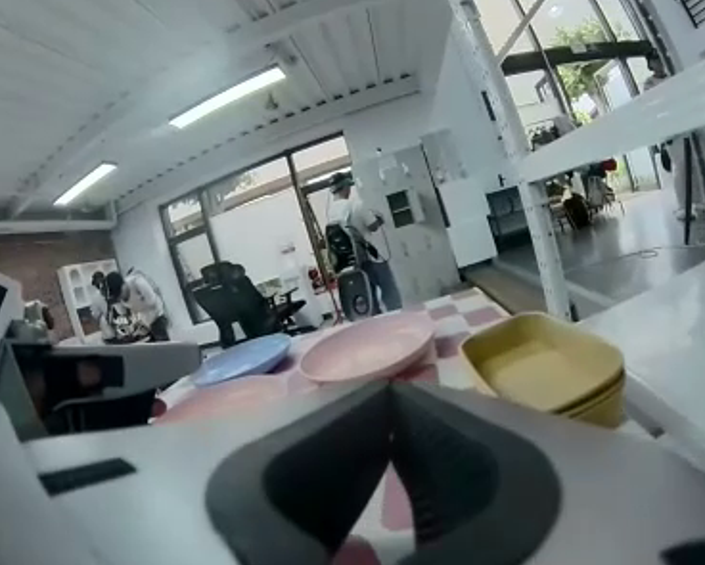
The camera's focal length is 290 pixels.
How far is the spot at <376, 131> from where the picture was taken? No need to be exact. Answer in a sentence.
Seen from the camera, the spot at <376, 131> lies at a depth of 3.5 m.
Kindly provide the distance between the spot at <142, 133> and the yellow dish at <545, 368>. No need to be exact. Answer in a sentence. If it isn't there, say "skip".
The yellow dish at <545, 368> lies at a distance from the spot at <142, 133> of about 4.0 m.
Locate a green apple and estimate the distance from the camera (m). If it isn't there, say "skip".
skip
